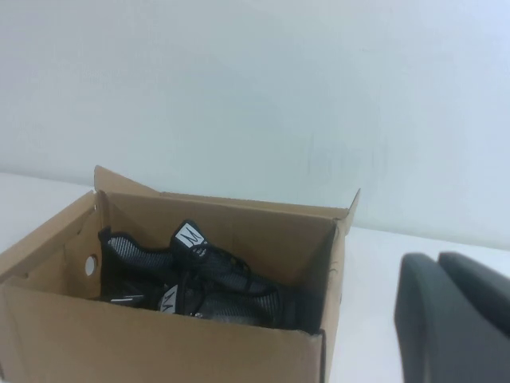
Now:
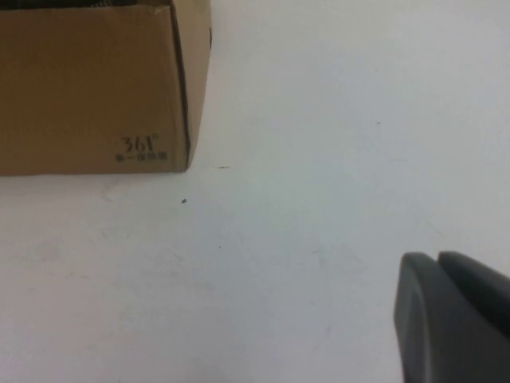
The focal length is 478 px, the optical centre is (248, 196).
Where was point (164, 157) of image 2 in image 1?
out of view
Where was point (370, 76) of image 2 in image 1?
hidden
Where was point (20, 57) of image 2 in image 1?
[204, 343]
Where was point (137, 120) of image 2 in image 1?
out of view
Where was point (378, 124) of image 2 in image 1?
out of view
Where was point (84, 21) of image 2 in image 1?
[258, 332]
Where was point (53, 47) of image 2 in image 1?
[230, 342]
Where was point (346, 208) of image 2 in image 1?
out of view
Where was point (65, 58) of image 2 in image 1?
[237, 350]
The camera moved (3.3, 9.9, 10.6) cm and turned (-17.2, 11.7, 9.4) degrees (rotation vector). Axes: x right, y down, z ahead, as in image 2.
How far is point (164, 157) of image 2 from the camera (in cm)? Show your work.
Same point in image 1: out of view, so can't triangulate
Estimated depth ~ 35.3 cm
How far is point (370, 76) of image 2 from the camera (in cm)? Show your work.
Same point in image 1: hidden, so can't triangulate
Estimated depth ~ 47.6 cm
